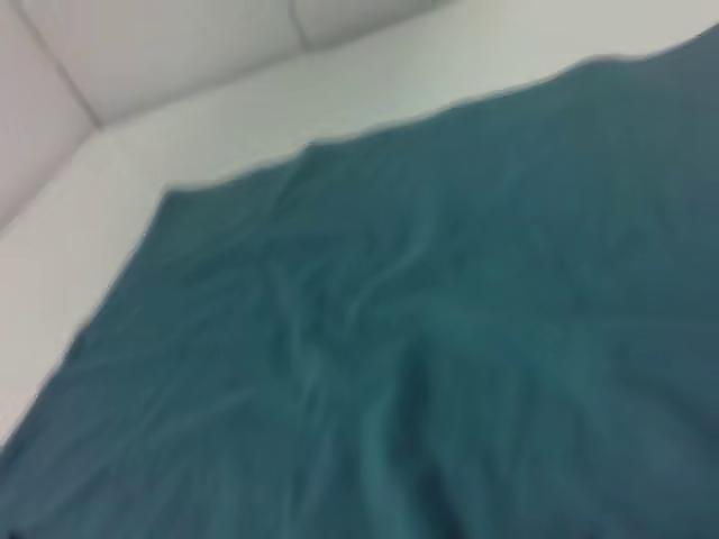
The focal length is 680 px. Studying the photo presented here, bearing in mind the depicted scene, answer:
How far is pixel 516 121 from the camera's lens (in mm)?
522

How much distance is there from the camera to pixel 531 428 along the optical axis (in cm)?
30.5

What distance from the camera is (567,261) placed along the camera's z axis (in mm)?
379

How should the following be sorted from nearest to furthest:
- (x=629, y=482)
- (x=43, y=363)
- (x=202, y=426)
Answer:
(x=629, y=482), (x=202, y=426), (x=43, y=363)

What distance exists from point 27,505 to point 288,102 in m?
0.507

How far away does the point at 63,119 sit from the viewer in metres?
1.008

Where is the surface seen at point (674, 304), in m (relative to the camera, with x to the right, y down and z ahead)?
(0.146, 0.016, 0.324)

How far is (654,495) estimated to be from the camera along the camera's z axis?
10.16 inches

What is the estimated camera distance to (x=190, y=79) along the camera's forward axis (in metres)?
0.958

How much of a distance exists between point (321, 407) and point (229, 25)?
66.4 centimetres

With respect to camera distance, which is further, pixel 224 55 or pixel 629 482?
pixel 224 55

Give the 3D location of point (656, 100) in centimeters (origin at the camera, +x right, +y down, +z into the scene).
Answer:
(19.6, -11.6, 46.3)

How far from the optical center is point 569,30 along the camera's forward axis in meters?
0.606

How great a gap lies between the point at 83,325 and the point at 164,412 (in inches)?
7.27

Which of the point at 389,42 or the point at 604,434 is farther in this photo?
the point at 389,42

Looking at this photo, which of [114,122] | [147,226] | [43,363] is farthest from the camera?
[114,122]

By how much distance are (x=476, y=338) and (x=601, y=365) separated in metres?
0.069

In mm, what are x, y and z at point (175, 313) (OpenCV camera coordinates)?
(-146, 32, 526)

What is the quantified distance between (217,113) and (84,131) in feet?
0.958

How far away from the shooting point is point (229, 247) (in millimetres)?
569

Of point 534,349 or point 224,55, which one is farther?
point 224,55

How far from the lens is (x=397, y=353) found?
1.253 feet

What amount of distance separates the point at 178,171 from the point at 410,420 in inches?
20.78
